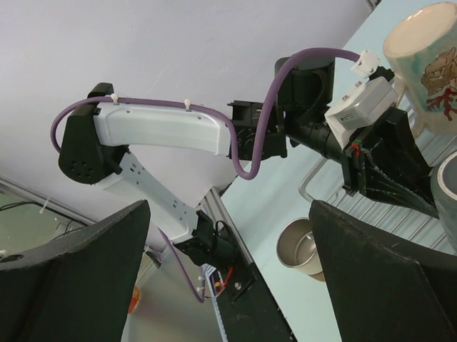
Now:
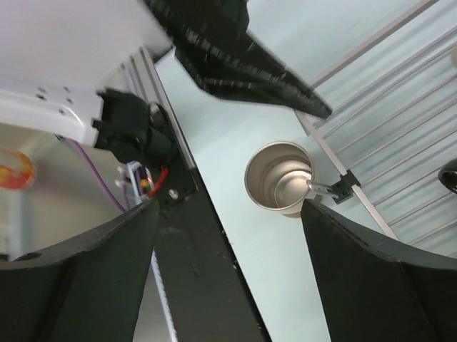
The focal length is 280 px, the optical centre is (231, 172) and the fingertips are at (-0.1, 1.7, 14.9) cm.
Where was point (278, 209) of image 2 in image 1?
[299, 265]
